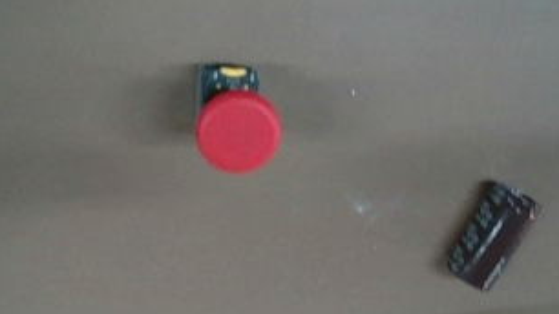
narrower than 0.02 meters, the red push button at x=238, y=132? No.
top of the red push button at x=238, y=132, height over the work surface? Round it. 0.08 meters.
